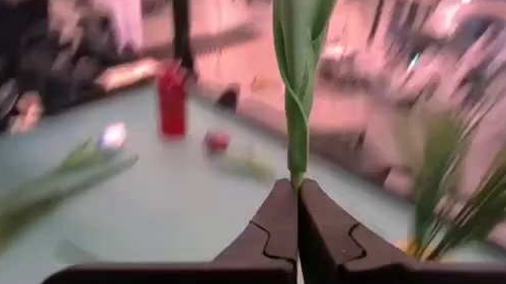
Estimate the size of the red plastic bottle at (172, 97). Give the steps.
Real span ≈ 13.7 cm
Edges: (172, 65), (172, 138)
Span in the image = 138 - 65 = 73 px
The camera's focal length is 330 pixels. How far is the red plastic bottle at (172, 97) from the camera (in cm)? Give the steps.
Depth = focal length * real span / span in the image = 330 * 13.7 / 73 = 61.9 cm
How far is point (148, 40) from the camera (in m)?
3.739
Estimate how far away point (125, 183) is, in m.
0.514
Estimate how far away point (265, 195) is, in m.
0.526
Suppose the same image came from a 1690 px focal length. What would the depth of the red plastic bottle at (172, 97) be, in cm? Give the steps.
Depth = focal length * real span / span in the image = 1690 * 13.7 / 73 = 317.2 cm
